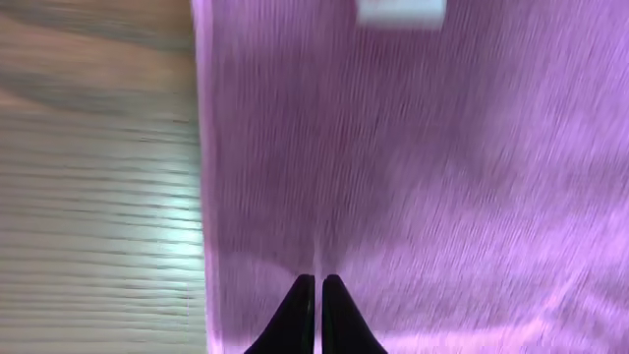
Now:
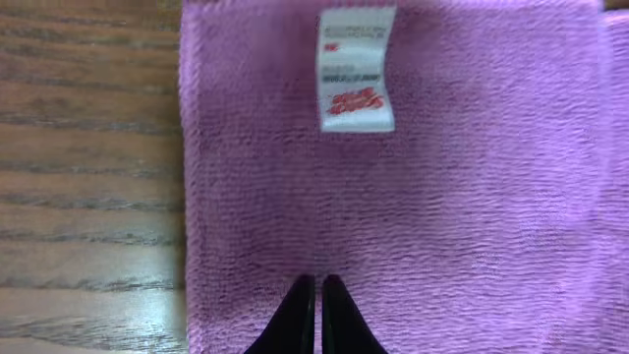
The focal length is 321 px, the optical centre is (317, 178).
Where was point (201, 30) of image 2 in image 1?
out of view
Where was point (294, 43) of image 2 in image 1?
out of view
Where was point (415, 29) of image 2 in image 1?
out of view
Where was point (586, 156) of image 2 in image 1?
out of view
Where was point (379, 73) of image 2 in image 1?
out of view
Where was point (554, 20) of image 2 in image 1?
out of view
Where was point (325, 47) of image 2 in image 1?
out of view
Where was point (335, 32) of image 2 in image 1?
out of view
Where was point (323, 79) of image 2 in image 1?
out of view
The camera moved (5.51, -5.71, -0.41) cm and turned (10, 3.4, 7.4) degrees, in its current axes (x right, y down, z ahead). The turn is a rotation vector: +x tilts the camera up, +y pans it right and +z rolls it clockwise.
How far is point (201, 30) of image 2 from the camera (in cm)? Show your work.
Same point in image 1: out of view, so can't triangulate
Estimated depth ≈ 9.1 cm
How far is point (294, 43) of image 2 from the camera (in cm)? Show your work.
Same point in image 1: out of view, so can't triangulate
Estimated depth ≈ 9.5 cm
